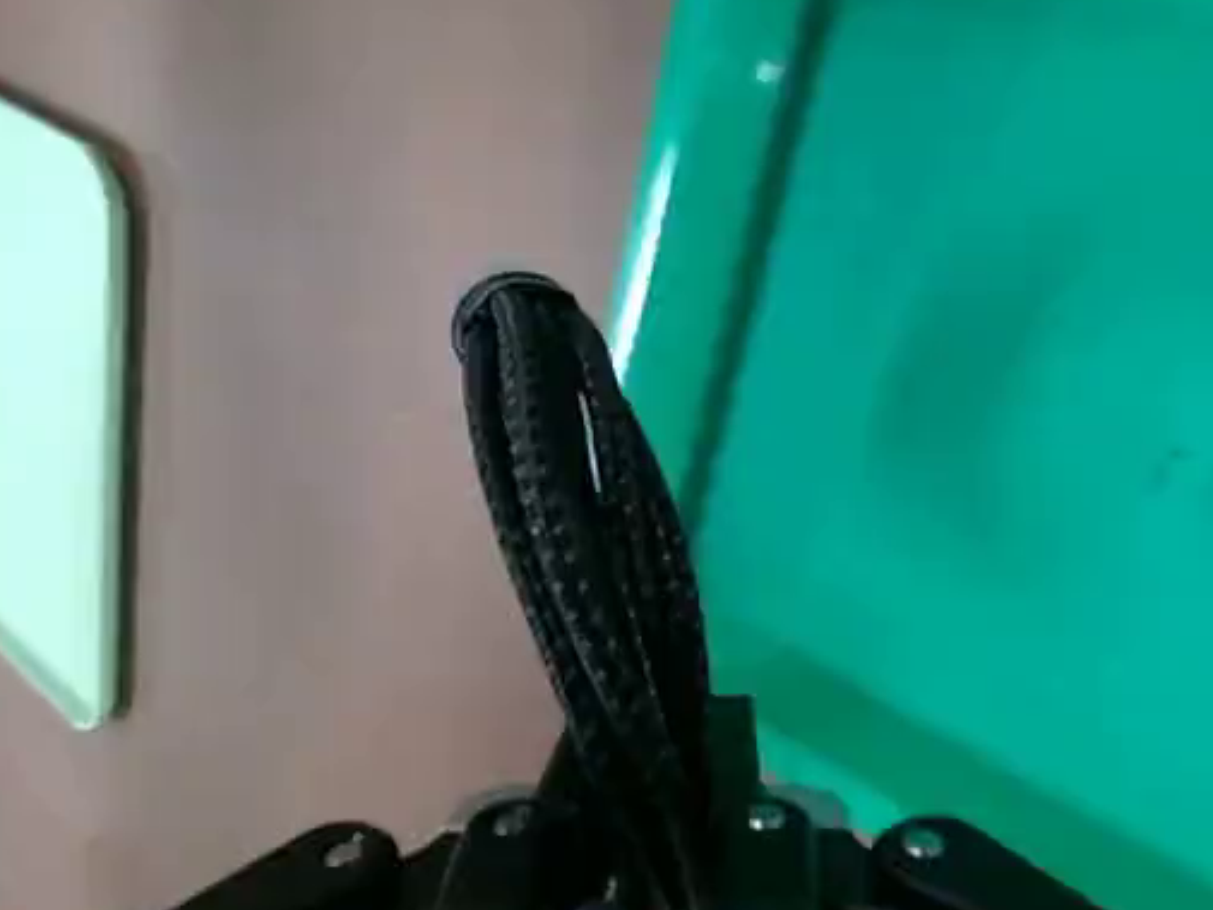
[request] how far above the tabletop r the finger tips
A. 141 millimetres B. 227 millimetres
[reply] A.
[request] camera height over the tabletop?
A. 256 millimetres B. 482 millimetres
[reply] A.
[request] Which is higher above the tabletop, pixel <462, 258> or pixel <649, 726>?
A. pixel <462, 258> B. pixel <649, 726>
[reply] B.
